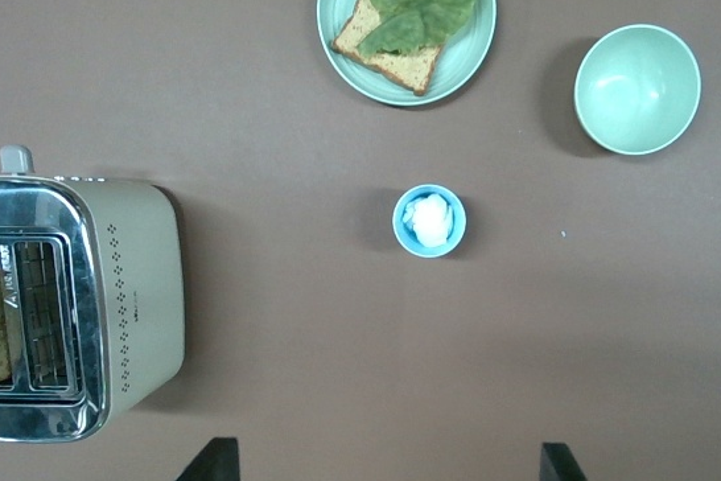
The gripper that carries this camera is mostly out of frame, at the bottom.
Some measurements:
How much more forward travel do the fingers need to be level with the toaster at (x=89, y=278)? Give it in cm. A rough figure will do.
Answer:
Approximately 29 cm
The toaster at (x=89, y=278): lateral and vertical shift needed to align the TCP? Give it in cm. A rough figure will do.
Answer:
Left: 29 cm, then up: 4 cm
